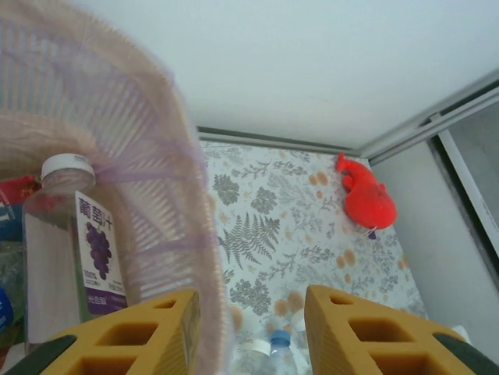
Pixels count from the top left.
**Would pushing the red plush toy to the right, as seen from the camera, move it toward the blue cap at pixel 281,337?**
no

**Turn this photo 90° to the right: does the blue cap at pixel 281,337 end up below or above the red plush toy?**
above

